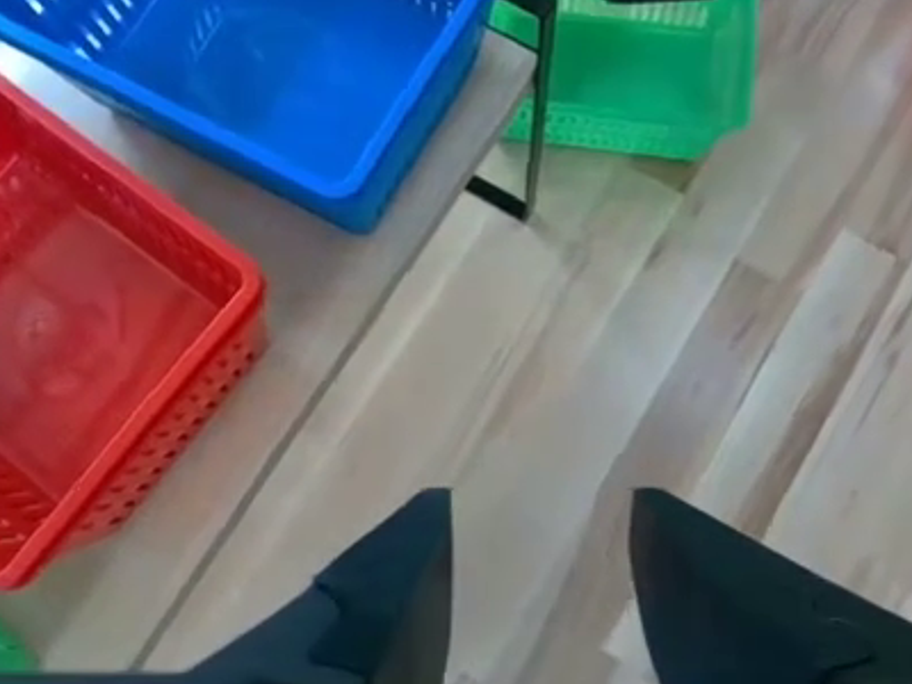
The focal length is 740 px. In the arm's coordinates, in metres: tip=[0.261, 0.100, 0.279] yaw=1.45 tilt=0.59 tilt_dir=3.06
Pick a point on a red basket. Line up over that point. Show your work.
Red basket: pixel (7, 313)
Where the gripper would land: (523, 565)
Gap right in the picture ≈ -0.191 m
Gap up in the picture ≈ 0.088 m
Picture right, in the arm's axes = (cos(yaw), sin(yaw)) = (cos(1.45), sin(1.45)) = (0.121, 0.993)
Picture up, in the arm's axes = (-sin(yaw), cos(yaw)) = (-0.993, 0.121)
Move = gap right × picture right + gap up × picture up = -0.191 × (0.121, 0.993) + 0.088 × (-0.993, 0.121) = (-0.110, -0.179) m
New position = tip + move = (0.261, 0.100) + (-0.110, -0.179) = (0.151, -0.079) m
Distance to move = √((-0.110)² + (-0.179)²) = 0.210 m
Lined up to begin with (within 0.02 m)? 0.210 ≥ 0.02, so no
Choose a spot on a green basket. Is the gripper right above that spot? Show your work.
Green basket: pixel (655, 60)
Where the gripper would land: (523, 565)
Gap right in the picture ≈ 0.085 m
Gap up in the picture ≈ 0.296 m
Picture right, in the arm's axes = (cos(yaw), sin(yaw)) = (cos(1.45), sin(1.45)) = (0.121, 0.993)
Picture up, in the arm's axes = (-sin(yaw), cos(yaw)) = (-0.993, 0.121)
Move = gap right × picture right + gap up × picture up = 0.085 × (0.121, 0.993) + 0.296 × (-0.993, 0.121) = (-0.284, 0.120) m
New position = tip + move = (0.261, 0.100) + (-0.284, 0.120) = (-0.023, 0.220) m
Distance to move = √((-0.284)² + 0.120²) = 0.308 m
Lined up (within 0.02 m)? 0.308 ≥ 0.02, so no
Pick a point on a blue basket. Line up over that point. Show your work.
Blue basket: pixel (295, 74)
Where the gripper would land: (523, 565)
Gap right in the picture ≈ -0.087 m
Gap up in the picture ≈ 0.180 m
Picture right, in the arm's axes = (cos(yaw), sin(yaw)) = (cos(1.45), sin(1.45)) = (0.121, 0.993)
Picture up, in the arm's axes = (-sin(yaw), cos(yaw)) = (-0.993, 0.121)
Move = gap right × picture right + gap up × picture up = -0.087 × (0.121, 0.993) + 0.180 × (-0.993, 0.121) = (-0.189, -0.065) m
New position = tip + move = (0.261, 0.100) + (-0.189, -0.065) = (0.072, 0.035) m
Distance to move = √((-0.189)² + (-0.065)²) = 0.200 m
Lined up to begin with (within 0.02 m)? 0.200 ≥ 0.02, so no
